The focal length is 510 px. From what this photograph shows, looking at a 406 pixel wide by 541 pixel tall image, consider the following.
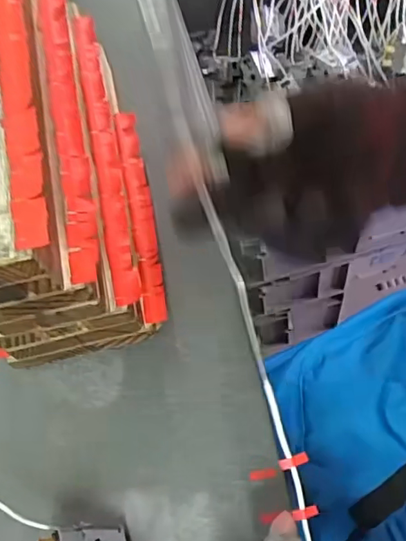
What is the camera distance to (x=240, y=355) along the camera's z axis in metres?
0.337

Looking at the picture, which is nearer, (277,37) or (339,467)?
(339,467)

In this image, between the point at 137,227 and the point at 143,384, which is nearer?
the point at 143,384

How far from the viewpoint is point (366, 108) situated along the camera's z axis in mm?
302

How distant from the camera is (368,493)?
38.7cm

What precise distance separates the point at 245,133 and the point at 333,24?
46.2 centimetres

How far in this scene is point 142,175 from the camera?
39.5 cm

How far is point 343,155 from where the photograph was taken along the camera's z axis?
0.965 feet

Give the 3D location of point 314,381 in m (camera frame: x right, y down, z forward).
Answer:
(0.092, 0.092, 0.405)

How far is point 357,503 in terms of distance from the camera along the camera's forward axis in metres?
0.388

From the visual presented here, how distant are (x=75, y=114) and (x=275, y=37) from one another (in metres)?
0.430

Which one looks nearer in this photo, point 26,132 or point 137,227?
point 26,132

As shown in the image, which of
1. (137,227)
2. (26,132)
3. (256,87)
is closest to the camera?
(26,132)

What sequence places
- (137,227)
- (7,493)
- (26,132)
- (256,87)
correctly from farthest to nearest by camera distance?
(256,87) > (137,227) > (7,493) > (26,132)

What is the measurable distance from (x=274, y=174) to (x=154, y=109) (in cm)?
20.4

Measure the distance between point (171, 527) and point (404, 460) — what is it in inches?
8.03

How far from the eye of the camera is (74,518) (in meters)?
0.301

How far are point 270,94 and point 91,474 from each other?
24.3cm

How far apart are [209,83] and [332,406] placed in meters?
0.475

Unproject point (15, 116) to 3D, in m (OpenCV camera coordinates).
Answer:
(-0.089, -0.071, 0.288)

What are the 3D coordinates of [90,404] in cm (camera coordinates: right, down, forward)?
(-7.2, 8.9, 33.9)

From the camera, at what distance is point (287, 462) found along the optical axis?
0.820 feet

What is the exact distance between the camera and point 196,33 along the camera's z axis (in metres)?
0.841
